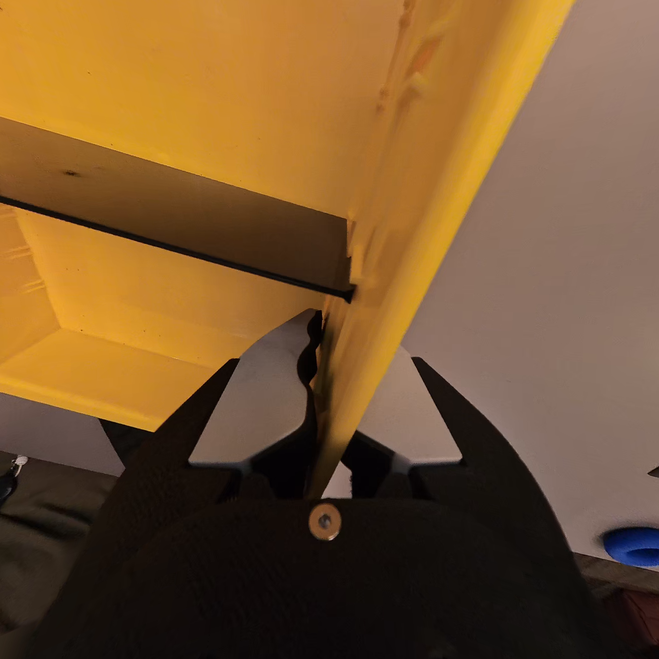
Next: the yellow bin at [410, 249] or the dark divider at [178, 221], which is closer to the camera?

the yellow bin

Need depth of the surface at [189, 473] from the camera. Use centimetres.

6.2 centimetres

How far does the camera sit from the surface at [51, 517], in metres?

0.370 metres

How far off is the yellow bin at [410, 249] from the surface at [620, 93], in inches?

5.0 inches

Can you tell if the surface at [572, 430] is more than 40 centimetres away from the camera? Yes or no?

no

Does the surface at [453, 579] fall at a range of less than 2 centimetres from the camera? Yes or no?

no

